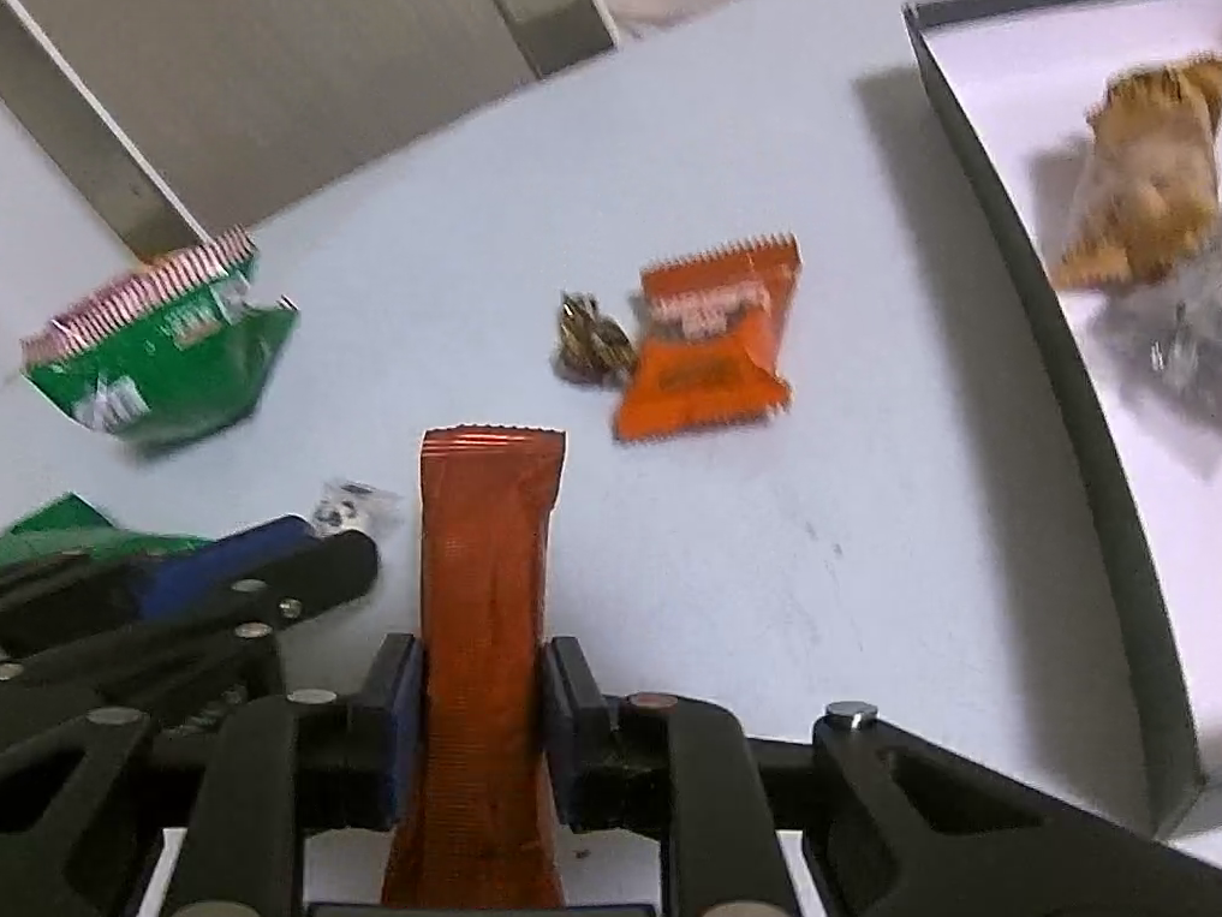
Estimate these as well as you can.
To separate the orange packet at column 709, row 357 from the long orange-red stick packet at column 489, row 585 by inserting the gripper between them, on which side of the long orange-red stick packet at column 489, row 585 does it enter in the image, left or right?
Right
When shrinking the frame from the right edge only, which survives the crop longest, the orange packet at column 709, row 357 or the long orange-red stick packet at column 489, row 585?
The long orange-red stick packet
